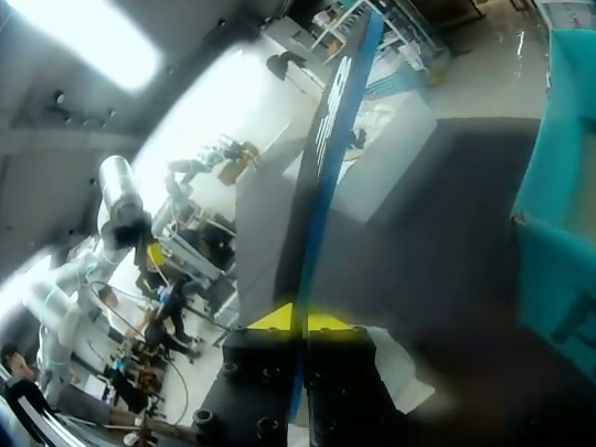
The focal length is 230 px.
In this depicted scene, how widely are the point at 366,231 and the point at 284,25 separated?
18.072 ft

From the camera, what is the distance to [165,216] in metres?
1.67

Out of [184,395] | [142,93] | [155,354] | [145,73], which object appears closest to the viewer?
[145,73]

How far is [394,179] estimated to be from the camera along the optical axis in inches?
16.39

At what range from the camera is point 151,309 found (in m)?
2.26

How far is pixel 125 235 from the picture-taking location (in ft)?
1.26

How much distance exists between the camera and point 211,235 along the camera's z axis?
416.3 cm

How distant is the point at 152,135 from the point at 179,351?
3.78m

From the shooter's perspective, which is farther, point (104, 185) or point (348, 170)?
point (104, 185)

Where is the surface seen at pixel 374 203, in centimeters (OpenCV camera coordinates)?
(14.3, -3.7, 41.8)

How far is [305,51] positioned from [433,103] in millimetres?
3445

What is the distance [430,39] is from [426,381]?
12.526 ft

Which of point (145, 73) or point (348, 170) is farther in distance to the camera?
point (145, 73)

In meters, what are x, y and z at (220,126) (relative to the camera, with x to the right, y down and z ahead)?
(-1.515, -1.870, 4.064)

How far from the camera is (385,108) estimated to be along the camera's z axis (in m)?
0.47

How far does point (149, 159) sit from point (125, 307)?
2.90 m

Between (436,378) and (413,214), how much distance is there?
0.25 m

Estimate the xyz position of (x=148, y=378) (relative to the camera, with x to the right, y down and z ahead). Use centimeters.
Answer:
(-274.7, 282.9, 289.4)

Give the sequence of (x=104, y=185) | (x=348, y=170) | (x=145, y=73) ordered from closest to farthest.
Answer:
(x=348, y=170)
(x=104, y=185)
(x=145, y=73)

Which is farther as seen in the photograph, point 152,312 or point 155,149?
point 155,149

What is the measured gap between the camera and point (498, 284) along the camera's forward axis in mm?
171

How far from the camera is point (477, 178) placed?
0.871 feet

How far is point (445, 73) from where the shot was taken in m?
2.10
